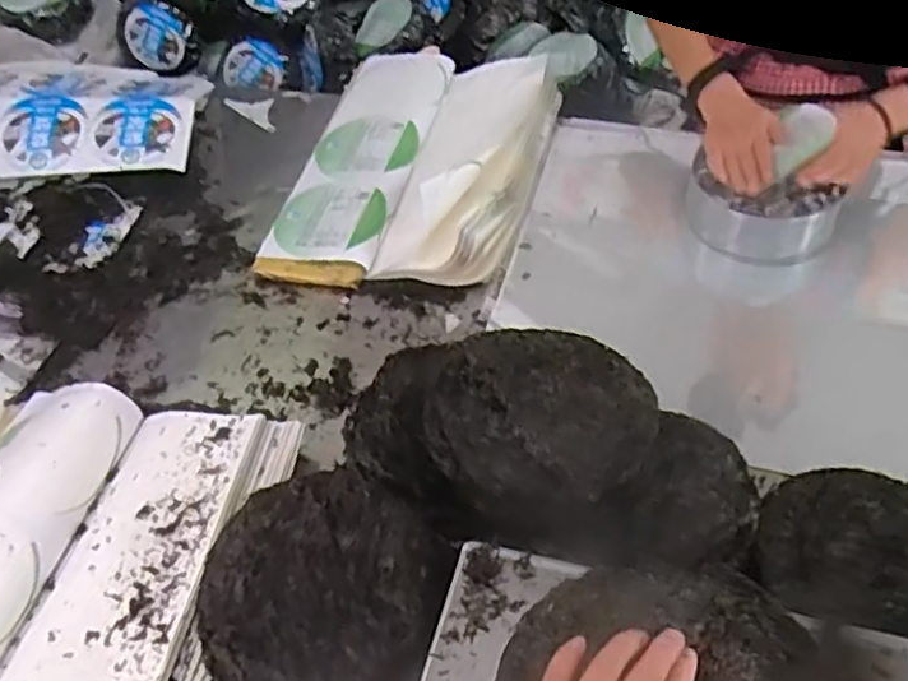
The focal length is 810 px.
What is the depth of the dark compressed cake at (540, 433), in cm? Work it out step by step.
Edge pixels: (423, 422), (660, 422)
Real span ≈ 22.1 cm
Span in pixels = 660 - 423 = 237 px
Distance from the camera = focal length * real span / span in pixels = 810 * 22.1 / 237 = 75.5 cm
